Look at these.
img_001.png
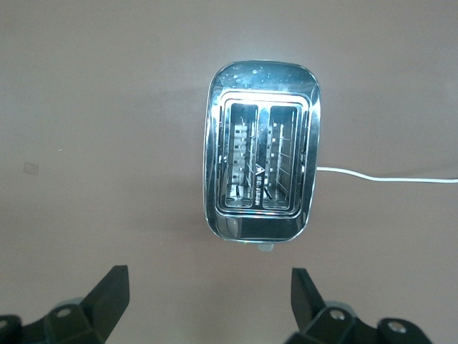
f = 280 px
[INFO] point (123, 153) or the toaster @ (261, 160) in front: The toaster @ (261, 160)
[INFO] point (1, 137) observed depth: 549mm
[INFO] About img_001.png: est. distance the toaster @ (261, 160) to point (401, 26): 411mm
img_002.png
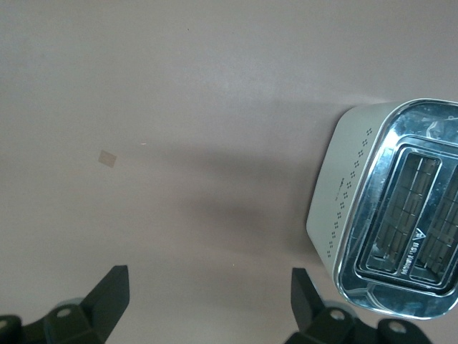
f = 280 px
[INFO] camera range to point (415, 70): 439mm
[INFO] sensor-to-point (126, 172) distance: 498mm
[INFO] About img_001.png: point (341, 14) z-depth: 517mm
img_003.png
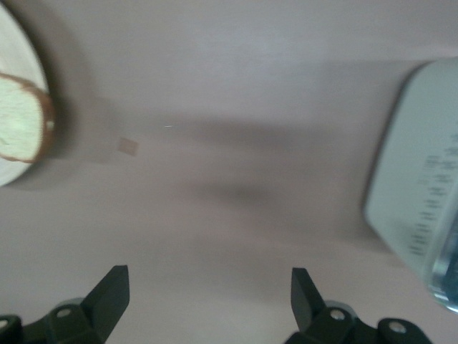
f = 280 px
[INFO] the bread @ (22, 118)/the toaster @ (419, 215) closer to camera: The toaster
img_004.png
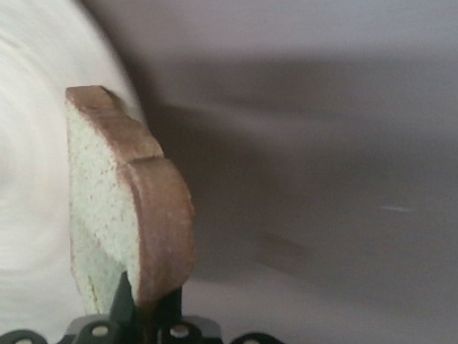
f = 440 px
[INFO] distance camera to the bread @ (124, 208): 134mm
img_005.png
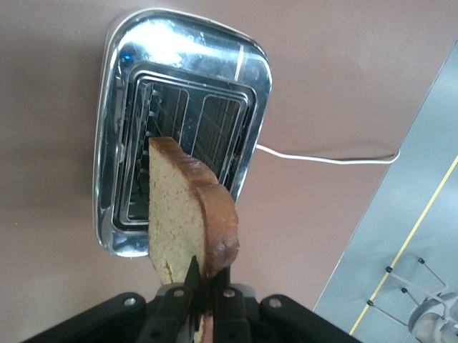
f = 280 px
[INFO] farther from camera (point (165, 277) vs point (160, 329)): Point (165, 277)
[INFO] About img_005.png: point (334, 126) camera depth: 571mm
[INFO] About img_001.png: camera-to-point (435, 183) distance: 565mm
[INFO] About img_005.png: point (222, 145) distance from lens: 298mm
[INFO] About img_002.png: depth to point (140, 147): 488mm
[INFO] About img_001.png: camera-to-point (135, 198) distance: 569mm
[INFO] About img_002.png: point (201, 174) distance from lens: 492mm
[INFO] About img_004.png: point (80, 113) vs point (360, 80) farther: Point (360, 80)
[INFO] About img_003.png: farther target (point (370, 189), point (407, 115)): Point (370, 189)
